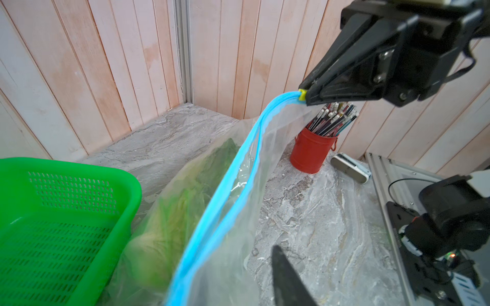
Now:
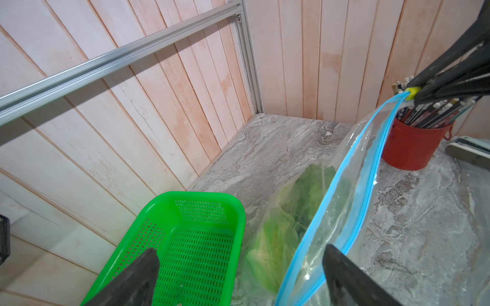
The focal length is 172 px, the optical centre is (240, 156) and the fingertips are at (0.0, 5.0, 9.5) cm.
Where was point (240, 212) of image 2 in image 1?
[133, 192]
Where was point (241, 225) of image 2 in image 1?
[128, 208]
